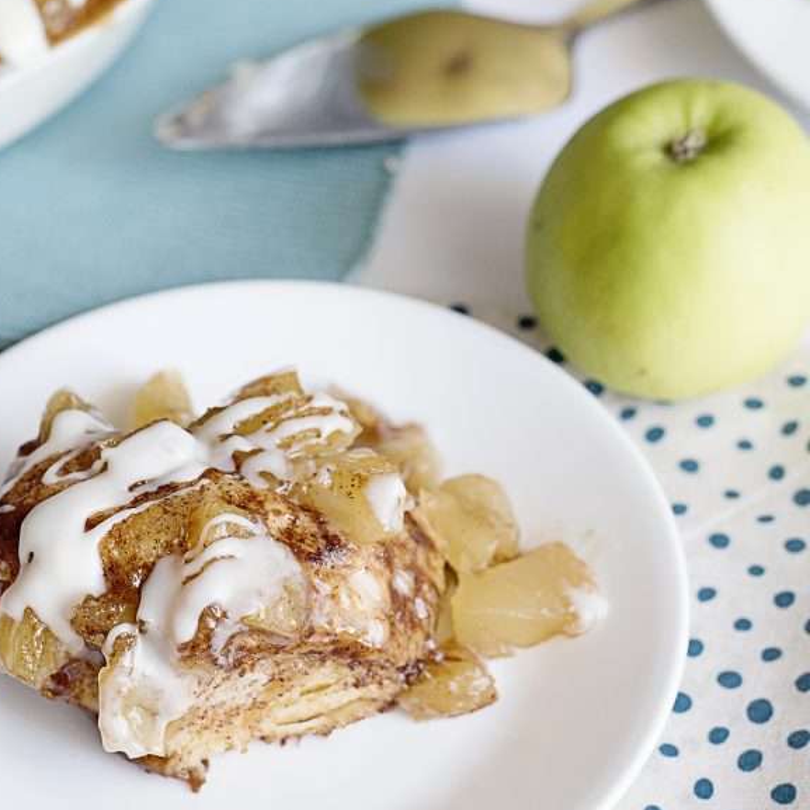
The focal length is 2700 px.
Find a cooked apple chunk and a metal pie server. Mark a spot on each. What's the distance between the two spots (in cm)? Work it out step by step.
Cooked apple chunk: pixel (524, 601), depth ≈ 60.8 cm
Metal pie server: pixel (399, 76), depth ≈ 75.2 cm
Gap in the image plane ≈ 13.3 cm
Depth gap = 75.2 - 60.8 = 14.4 cm
Distance = √(gap in the image plane² + depth gap²) = √(13.3² + 14.4²) = 19.6 cm
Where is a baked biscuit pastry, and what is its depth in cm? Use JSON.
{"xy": [253, 572], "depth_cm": 56.4}
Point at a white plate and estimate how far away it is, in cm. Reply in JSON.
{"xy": [295, 802], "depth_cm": 58.7}
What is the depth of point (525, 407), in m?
0.65
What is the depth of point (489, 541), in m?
0.62
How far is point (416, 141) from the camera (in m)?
0.75
